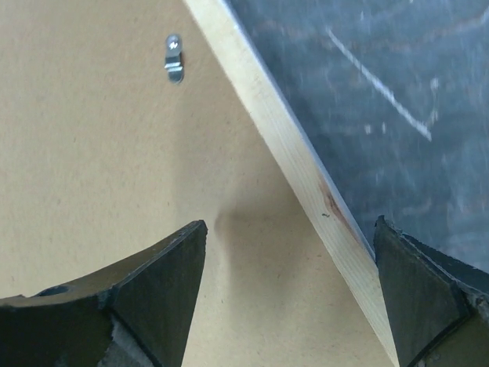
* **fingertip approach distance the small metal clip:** 3 inches
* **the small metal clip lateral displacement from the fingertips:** Left: 2 inches
